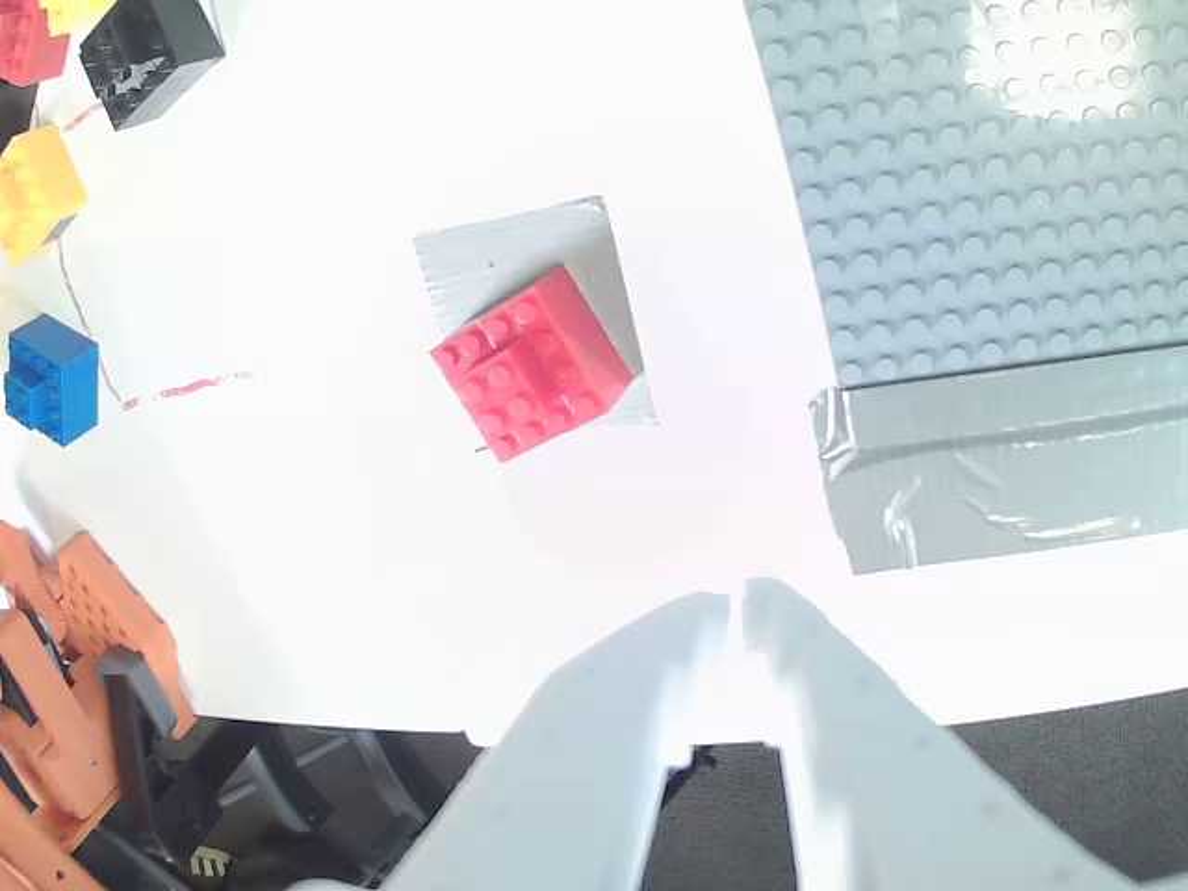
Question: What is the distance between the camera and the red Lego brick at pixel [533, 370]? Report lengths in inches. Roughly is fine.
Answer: 9 inches

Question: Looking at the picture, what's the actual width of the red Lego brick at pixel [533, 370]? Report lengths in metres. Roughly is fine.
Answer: 0.04 metres

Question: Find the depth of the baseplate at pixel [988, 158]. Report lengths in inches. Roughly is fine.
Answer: 8 inches

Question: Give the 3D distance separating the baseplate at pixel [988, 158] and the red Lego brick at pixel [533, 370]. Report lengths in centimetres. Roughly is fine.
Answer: 11 centimetres

